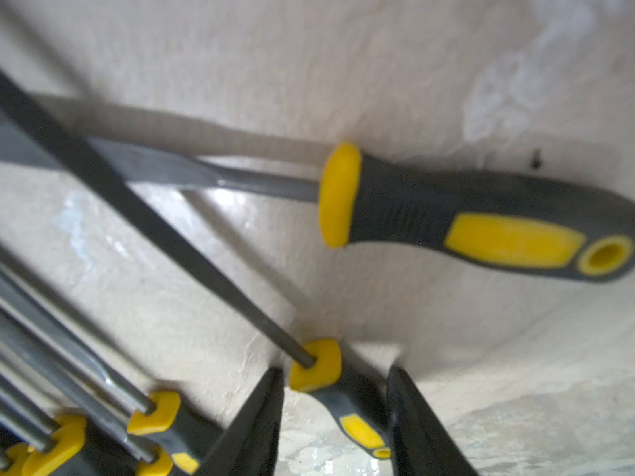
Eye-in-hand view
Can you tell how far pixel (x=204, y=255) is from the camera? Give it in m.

around 0.068 m

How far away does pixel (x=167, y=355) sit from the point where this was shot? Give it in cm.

around 9.4 cm

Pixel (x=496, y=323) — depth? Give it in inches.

around 3.0 in

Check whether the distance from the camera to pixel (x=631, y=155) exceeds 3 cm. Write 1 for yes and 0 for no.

1

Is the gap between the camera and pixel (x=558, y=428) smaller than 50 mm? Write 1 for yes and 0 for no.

0

